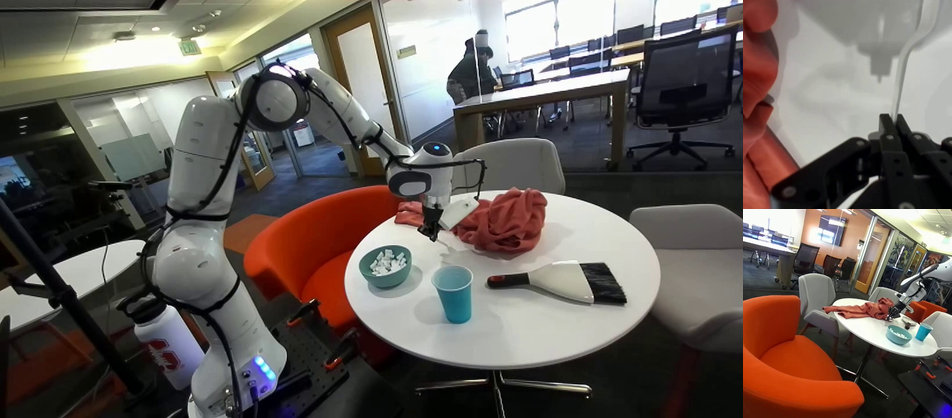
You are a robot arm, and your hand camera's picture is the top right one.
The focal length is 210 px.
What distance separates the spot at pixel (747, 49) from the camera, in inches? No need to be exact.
6 in
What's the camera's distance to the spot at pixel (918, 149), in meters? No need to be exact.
0.11 m
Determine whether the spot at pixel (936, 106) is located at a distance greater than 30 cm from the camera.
no
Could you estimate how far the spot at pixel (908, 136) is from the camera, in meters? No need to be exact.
0.13 m
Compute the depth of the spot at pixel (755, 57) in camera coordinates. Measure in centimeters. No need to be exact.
17 cm
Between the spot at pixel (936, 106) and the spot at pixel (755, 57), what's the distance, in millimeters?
172 mm
